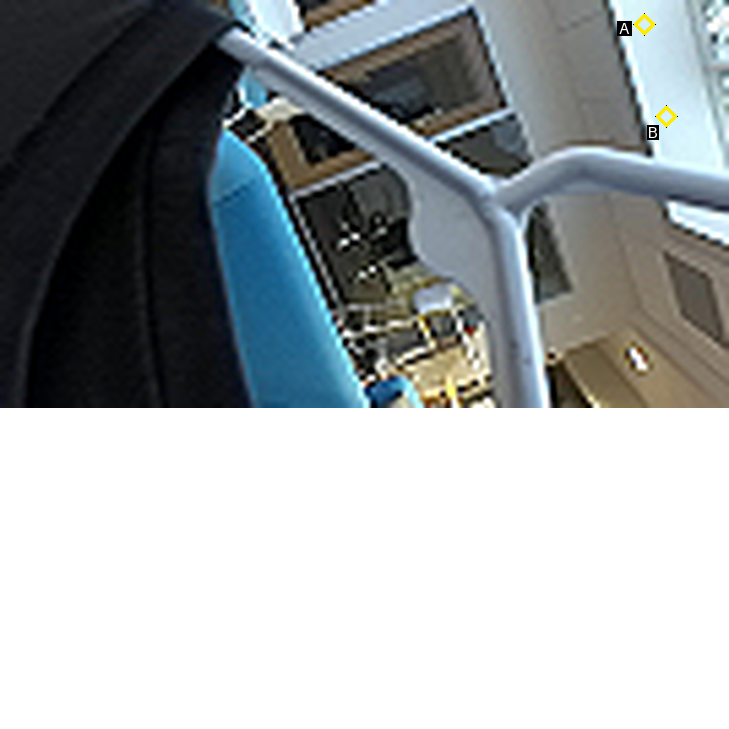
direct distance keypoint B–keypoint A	0.67 m
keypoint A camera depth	3.33 m
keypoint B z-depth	3.42 m
